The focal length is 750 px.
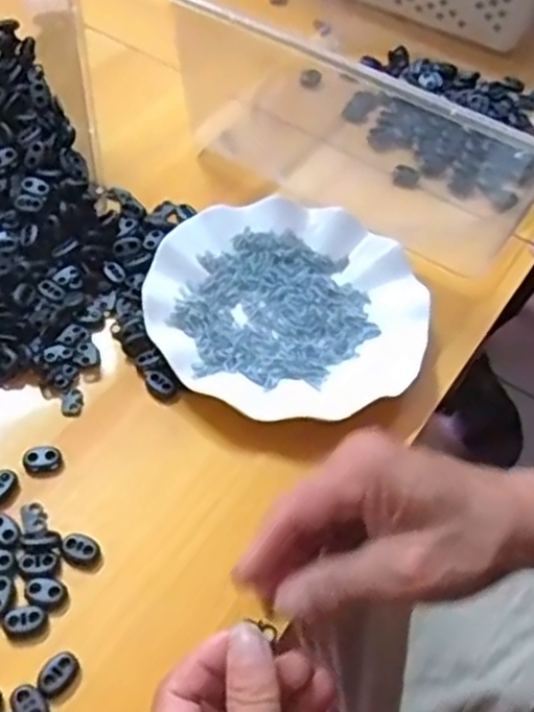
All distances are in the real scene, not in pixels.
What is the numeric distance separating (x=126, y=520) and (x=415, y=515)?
0.574 ft

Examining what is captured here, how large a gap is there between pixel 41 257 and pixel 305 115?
276 mm

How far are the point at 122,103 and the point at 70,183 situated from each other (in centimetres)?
20.3

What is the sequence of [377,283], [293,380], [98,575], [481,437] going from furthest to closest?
[481,437], [377,283], [293,380], [98,575]

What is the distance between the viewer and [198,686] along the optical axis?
1.063ft

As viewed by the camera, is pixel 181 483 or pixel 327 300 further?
pixel 327 300

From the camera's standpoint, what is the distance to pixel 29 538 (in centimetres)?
39.7

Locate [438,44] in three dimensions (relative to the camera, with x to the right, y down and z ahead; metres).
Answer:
(0.166, -0.303, 0.736)

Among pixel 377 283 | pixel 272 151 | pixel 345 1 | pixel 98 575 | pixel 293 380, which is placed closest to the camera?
pixel 98 575

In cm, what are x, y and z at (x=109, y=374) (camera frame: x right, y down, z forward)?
(-10.1, 1.2, 47.4)

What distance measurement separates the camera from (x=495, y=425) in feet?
3.52

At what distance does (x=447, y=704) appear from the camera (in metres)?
0.45

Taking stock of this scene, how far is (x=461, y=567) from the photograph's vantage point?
31.2 cm

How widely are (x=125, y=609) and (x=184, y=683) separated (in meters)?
0.08

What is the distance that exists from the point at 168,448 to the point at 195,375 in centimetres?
4.8

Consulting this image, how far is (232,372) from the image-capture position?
1.538 feet

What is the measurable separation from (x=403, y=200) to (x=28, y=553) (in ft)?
1.29

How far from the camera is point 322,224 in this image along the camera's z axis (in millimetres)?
548

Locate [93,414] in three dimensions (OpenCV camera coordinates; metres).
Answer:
(-0.107, 0.036, 0.454)

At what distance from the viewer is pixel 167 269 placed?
500 mm

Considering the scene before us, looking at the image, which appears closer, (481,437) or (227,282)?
(227,282)

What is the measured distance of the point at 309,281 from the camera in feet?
1.72
